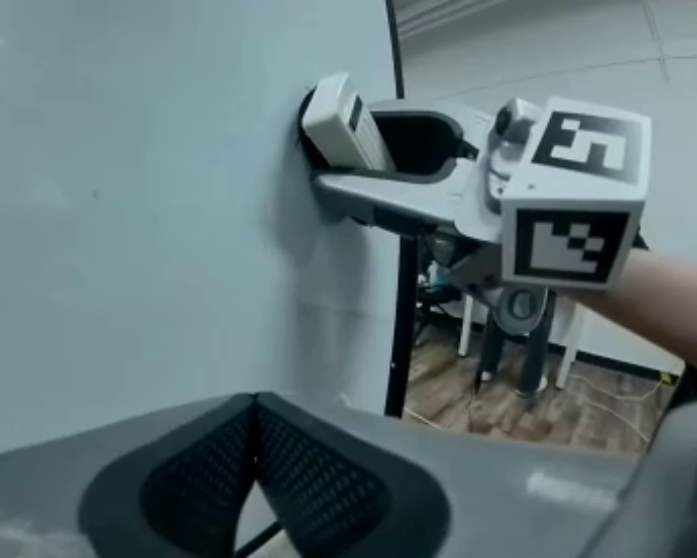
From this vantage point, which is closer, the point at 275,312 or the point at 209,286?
the point at 209,286

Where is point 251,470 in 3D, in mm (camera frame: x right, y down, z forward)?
(-31, 72, 101)

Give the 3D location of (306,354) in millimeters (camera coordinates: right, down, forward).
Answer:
(-31, 59, 237)

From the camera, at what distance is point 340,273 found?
264 mm

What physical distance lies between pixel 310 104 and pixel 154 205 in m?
0.118

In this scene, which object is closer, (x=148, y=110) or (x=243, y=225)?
(x=148, y=110)

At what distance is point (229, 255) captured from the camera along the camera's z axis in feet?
0.523

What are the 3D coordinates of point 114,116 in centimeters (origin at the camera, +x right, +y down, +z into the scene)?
(-9.5, -6.9, 9.1)

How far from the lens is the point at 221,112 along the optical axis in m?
0.138

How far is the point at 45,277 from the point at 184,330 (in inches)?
2.92

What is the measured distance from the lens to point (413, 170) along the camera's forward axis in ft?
0.774

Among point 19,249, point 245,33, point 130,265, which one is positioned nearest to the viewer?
point 19,249

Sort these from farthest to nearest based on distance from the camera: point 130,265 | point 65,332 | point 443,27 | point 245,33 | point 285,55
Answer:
point 443,27 → point 285,55 → point 245,33 → point 130,265 → point 65,332

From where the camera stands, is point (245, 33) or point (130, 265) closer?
point (130, 265)

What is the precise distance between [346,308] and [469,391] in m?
2.235

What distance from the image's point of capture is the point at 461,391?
2187 millimetres

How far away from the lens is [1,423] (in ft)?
0.217

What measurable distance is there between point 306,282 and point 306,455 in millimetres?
149

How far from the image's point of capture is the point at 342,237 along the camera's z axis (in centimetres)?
25.8

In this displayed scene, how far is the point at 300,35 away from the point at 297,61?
24 millimetres

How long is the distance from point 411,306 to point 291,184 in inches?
9.70

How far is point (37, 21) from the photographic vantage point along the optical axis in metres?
0.050

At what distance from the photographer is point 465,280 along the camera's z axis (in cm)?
20.8
